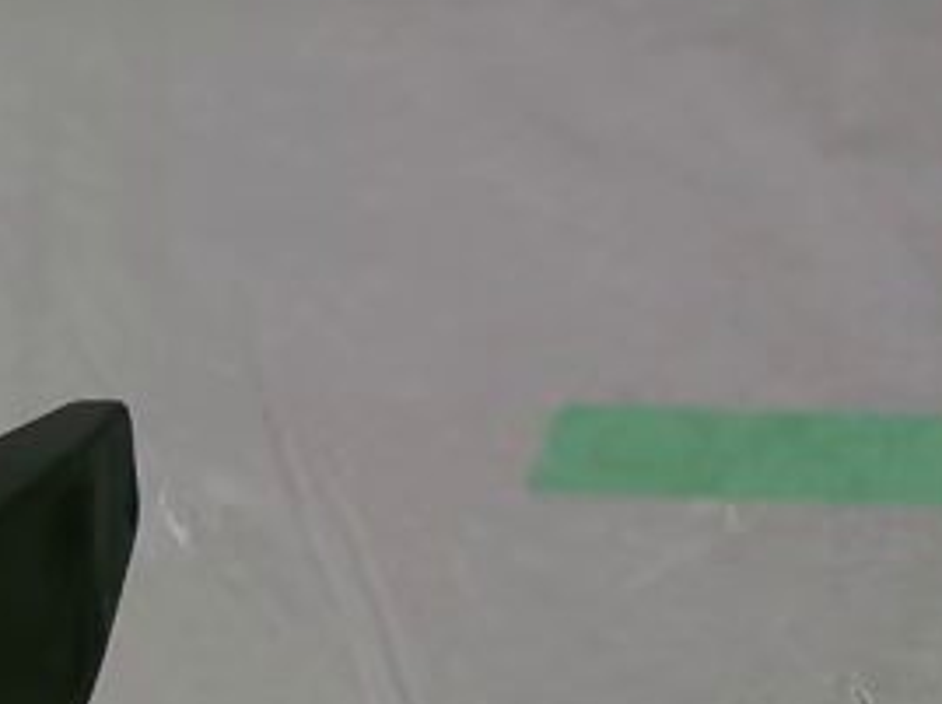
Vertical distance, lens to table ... 29.3 cm
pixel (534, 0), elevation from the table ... 0.0 cm
